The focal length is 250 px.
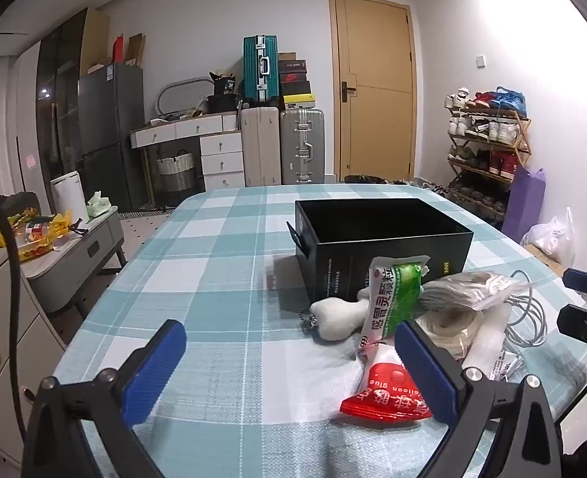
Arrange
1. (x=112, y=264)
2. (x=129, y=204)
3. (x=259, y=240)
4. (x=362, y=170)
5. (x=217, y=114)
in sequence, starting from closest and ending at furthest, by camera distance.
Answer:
(x=259, y=240) < (x=112, y=264) < (x=217, y=114) < (x=129, y=204) < (x=362, y=170)

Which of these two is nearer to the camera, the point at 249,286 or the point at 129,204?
the point at 249,286

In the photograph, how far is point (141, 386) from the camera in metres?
0.06

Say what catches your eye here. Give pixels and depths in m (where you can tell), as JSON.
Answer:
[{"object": "open black box", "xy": [382, 238]}, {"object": "coiled white cable", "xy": [530, 316]}, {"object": "white plush toy", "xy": [339, 316], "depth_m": 0.193}, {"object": "green-and-white medicine bag", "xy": [392, 299], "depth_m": 0.169}, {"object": "shoe rack", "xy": [487, 149], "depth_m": 1.280}, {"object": "red glue packet", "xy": [386, 392], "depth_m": 0.122}]

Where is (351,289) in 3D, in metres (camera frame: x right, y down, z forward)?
(0.053, 0.045, 0.218)

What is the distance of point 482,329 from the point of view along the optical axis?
0.457 feet

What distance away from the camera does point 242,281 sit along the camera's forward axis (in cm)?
27.5

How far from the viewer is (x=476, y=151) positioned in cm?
140.1

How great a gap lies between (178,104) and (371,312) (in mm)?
2496

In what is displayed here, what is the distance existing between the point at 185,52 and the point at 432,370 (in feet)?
8.94

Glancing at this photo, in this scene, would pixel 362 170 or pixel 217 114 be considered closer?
pixel 217 114

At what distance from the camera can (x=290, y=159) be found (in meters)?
1.92

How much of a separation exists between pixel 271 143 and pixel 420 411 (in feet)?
6.42

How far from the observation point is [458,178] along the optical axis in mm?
1640

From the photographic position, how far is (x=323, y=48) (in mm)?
1894

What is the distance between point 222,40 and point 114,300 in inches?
99.19

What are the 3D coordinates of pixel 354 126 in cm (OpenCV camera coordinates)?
(61.4, -113.6, 228.4)

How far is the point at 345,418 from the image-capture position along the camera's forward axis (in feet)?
0.42
